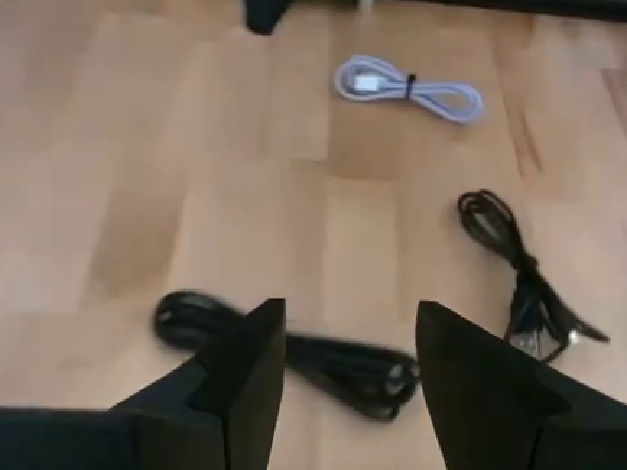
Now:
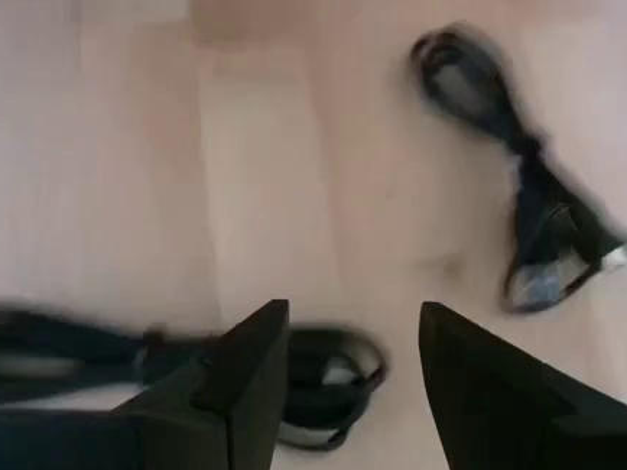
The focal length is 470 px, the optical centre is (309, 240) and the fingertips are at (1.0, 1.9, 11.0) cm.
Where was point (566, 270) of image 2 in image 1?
[541, 339]
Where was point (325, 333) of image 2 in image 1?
[386, 350]
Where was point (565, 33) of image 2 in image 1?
[555, 207]
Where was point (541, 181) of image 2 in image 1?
[528, 282]
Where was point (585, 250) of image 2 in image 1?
[555, 333]
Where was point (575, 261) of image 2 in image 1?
[549, 338]
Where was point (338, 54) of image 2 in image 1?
[413, 196]
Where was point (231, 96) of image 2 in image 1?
[347, 208]
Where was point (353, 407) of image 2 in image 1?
[403, 394]
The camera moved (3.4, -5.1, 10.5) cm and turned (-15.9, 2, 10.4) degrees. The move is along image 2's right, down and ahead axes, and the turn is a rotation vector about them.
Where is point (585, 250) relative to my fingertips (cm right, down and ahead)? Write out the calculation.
Match in image 1: (555, 333)
Lens distortion: small
Without the rotation = (555, 333) rotated by (15.9, -2, -10.4) degrees = (534, 158)
Shift in y = 158 - 250 = -92 px
Pixels from centre = 158 - 240 = -82 px
Depth = (focal length * move down - pixels from centre * move ahead) / shift = (470 * (-5.1) - (-82) * 10.5) / (-92) = (-2397 - (-861)) / (-92) = -1536 / (-92) = 16.7 cm
Right of the camera = (x - centre x) * depth / focal length = (585 - 309) * 16.7 / 470 = 9.8 cm
Down from the camera = (y - centre y) * depth / focal length = (250 - 240) * 16.7 / 470 = 0.4 cm
From the fingertips = (right, down, depth) - fingertips = (9.8, 0.4, 16.7) - (1.0, 1.9, 11.0) = (8.8, -1.5, 5.7) cm
Is that point where the fingertips would close? no
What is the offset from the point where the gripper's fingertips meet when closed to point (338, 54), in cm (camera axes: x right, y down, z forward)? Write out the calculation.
Match in image 1: (413, 196)
Lens distortion: small
Without the rotation = (413, 196) rotated by (15.9, -2, -10.4) degrees = (380, 40)
Shift in x = 380 - 338 = 42 px
Pixels from centre = 380 - 309 = 71 px
Depth = (focal length * move right - pixels from centre * move ahead) / shift = (470 * 3.4 - 71 * 10.5) / 42 = (1598 - 745.5) / 42 = 852.5 / 42 = 20.3 cm
Right of the camera = (x - centre x) * depth / focal length = (338 - 309) * 20.3 / 470 = 1.3 cm
Down from the camera = (y - centre y) * depth / focal length = (54 - 240) * 20.3 / 470 = -8.0 cm
From the fingertips = (right, down, depth) - fingertips = (1.3, -8.0, 20.3) - (1.0, 1.9, 11.0) = (0.3, -9.9, 9.3) cm
Is that point where the fingertips would close? no
